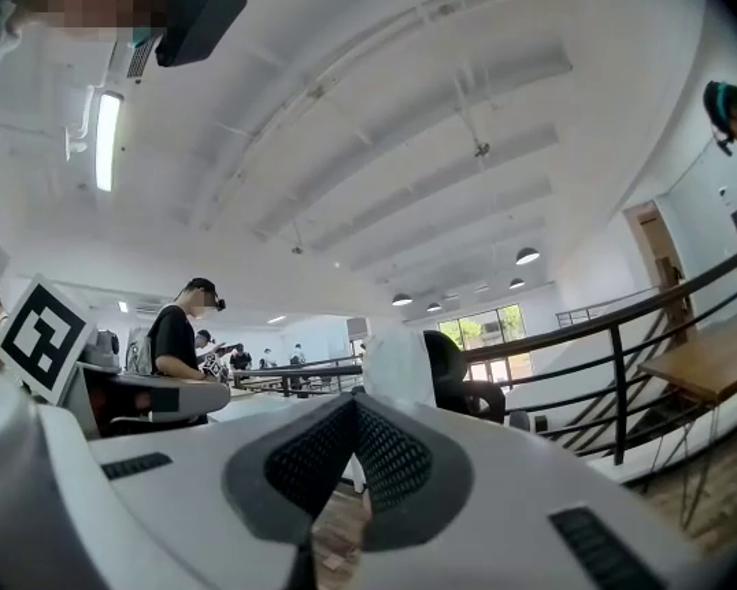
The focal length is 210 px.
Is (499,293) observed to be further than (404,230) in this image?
Yes

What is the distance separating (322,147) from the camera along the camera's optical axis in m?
2.453

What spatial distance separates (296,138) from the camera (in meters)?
2.222

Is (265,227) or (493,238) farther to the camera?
(493,238)

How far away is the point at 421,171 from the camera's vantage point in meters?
3.213

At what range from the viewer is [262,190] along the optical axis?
2901 millimetres

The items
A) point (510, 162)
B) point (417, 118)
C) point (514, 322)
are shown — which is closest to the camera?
point (417, 118)

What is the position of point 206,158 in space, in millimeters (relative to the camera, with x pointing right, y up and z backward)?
(-2059, 1798, -1941)

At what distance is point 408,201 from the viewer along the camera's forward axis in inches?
150.27

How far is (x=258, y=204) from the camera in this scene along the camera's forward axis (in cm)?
314.5

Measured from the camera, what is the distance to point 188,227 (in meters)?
2.988

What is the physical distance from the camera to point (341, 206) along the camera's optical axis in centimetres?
385.7

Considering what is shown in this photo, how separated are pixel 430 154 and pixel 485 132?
2.979 feet

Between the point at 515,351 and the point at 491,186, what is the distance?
3842 millimetres

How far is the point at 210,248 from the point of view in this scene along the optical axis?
338.5 centimetres

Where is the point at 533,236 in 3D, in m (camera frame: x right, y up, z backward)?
(4.835, 1.728, -5.122)

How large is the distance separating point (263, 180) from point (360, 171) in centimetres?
148.3

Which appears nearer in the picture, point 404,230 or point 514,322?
point 404,230

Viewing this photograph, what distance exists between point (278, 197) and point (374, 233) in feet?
8.012

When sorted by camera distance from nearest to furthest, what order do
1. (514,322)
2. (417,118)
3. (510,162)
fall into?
(417,118), (510,162), (514,322)

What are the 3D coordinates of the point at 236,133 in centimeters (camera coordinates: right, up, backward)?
(-150.0, 190.3, -178.1)

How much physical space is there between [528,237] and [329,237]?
220.63 inches

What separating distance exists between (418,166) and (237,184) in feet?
9.156
